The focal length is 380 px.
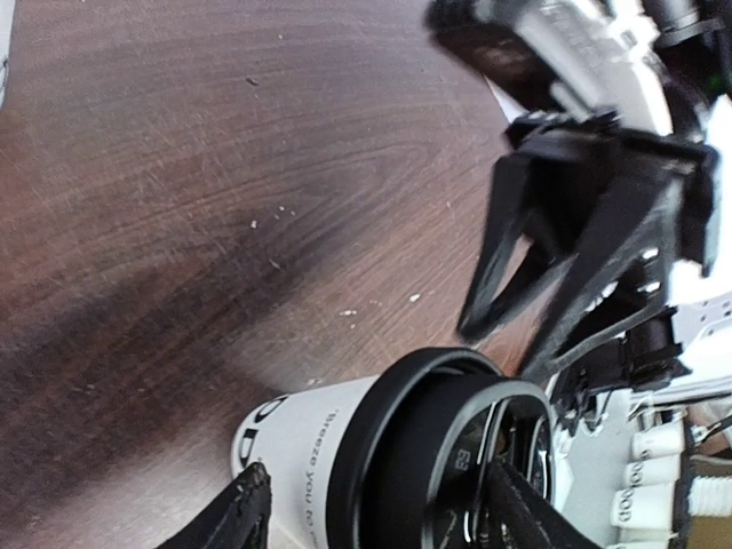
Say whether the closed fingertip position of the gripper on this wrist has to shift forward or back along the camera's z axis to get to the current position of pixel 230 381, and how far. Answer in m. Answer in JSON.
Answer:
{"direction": "forward", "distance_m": 0.078}

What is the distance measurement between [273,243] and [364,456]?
0.147 meters

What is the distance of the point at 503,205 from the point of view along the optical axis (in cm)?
14.7

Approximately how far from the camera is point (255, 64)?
22.5cm

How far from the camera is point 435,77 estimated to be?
15.25 inches

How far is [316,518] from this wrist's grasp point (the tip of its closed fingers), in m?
0.026

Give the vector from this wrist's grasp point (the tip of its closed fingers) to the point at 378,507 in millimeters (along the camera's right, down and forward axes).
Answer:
(-1, 0, -10)

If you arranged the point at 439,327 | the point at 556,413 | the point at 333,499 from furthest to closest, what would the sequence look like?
the point at 556,413 > the point at 439,327 > the point at 333,499

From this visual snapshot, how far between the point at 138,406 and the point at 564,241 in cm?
20.5

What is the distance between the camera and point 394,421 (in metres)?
0.093

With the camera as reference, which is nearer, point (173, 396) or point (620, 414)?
point (173, 396)

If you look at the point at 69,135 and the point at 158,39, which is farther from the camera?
the point at 158,39

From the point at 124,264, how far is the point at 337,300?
0.121 metres

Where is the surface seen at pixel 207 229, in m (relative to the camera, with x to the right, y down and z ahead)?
(-0.086, -0.029, 0.182)

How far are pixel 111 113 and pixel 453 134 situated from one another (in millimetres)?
318

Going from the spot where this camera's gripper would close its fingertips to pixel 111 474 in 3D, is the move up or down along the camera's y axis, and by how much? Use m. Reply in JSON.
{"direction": "down", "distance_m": 0.026}

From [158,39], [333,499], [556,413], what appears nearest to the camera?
[333,499]

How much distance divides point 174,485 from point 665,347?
17.61 inches

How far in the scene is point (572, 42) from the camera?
7.3 centimetres

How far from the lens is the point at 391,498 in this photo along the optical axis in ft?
0.270

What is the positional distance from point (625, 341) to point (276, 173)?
16.39 inches

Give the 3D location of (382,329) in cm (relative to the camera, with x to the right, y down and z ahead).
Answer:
(0.4, 2.8, 24.4)

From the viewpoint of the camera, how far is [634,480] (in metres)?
0.509

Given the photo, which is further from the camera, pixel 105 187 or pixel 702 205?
pixel 105 187

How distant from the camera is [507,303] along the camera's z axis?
0.158 metres

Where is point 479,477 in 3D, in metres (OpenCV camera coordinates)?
(0.027, 0.050, 0.091)

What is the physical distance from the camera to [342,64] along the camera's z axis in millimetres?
284
